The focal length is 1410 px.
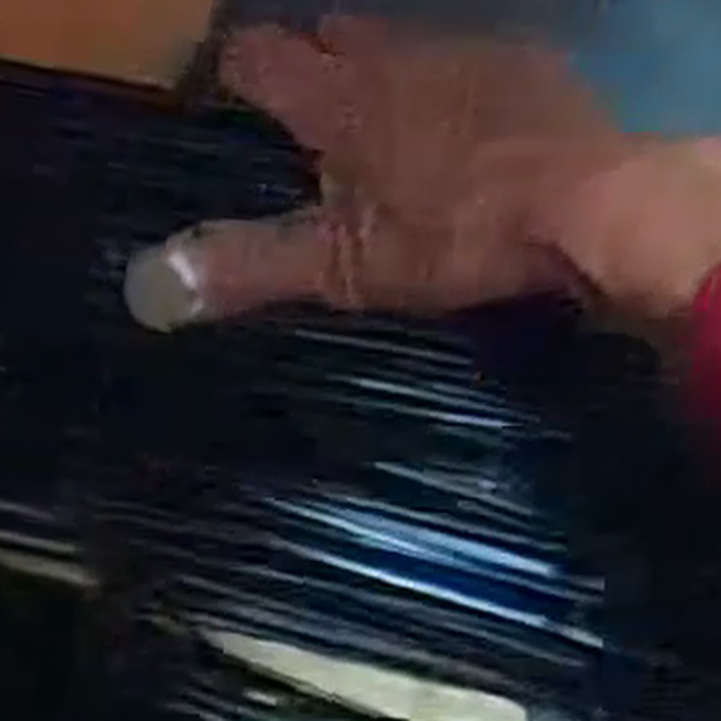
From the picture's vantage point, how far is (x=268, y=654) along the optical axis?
444 millimetres

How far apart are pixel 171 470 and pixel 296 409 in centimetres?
4.5

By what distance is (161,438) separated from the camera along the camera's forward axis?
1.497ft

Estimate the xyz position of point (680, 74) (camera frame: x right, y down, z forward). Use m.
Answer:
(0.112, -0.100, 0.507)

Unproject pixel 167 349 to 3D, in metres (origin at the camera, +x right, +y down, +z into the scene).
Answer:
(-0.062, -0.003, 0.454)

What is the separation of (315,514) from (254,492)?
0.84 inches

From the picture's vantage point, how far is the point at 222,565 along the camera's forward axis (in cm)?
45.4

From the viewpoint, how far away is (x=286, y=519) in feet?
1.494

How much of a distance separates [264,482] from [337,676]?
0.066m

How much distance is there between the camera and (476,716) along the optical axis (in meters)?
0.428

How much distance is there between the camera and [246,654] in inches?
17.53

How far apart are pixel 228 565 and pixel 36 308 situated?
0.103 m

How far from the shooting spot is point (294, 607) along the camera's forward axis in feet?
1.472

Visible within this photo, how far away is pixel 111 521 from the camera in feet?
1.495

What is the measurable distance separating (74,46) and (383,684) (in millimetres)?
268

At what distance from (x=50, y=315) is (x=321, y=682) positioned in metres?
0.144

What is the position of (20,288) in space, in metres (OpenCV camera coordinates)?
(-0.108, -0.023, 0.445)

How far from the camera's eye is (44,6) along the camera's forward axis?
0.541 metres
